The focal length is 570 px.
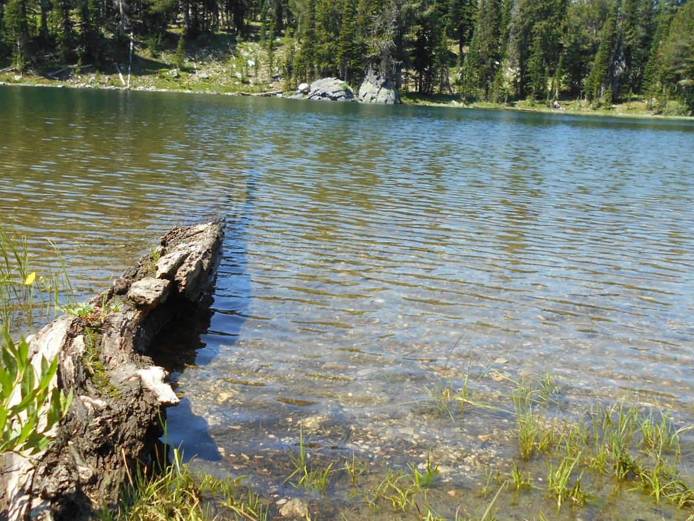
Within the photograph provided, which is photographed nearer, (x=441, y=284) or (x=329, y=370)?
(x=329, y=370)

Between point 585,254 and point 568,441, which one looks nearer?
point 568,441

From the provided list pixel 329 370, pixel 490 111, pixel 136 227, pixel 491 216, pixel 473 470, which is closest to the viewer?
pixel 473 470

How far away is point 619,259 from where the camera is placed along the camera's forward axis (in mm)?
10389

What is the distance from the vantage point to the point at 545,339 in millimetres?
6667

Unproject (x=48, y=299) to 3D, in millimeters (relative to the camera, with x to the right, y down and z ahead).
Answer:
(-3648, 475, 6778)

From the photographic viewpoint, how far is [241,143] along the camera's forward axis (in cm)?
2528

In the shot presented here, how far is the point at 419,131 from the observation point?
3824 centimetres

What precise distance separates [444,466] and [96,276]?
5578 millimetres

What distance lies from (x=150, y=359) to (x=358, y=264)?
511 cm

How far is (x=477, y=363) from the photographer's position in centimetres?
599

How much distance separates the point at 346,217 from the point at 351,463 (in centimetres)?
879

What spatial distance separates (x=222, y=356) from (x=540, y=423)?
10.1 feet

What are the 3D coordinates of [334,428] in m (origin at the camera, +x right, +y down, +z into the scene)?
(-0.10, 1.37, 4.59)

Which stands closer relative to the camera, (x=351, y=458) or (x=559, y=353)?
(x=351, y=458)

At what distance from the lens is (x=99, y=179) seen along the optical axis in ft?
48.8

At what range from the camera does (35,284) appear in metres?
7.13

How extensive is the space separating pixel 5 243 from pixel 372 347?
5826 millimetres

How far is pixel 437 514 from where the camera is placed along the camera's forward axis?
363cm

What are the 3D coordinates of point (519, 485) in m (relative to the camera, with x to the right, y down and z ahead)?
(1.20, 1.57, 3.96)

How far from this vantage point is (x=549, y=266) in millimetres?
9757

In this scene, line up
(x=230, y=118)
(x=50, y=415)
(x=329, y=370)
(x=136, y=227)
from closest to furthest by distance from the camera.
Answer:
(x=50, y=415)
(x=329, y=370)
(x=136, y=227)
(x=230, y=118)

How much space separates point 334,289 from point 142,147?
1611 cm
